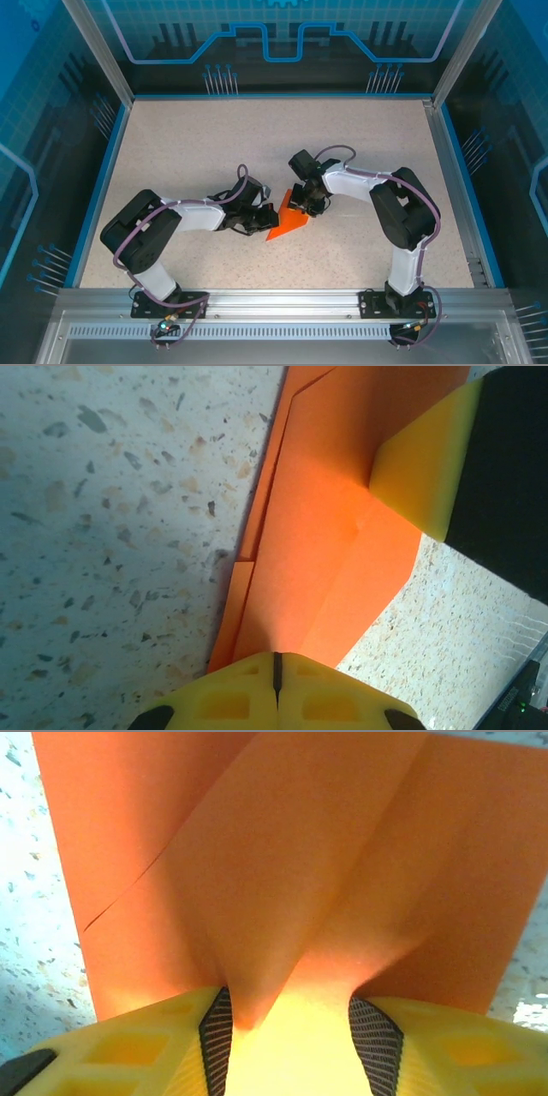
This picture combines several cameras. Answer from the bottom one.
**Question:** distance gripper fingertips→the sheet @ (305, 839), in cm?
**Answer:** 4.3 centimetres

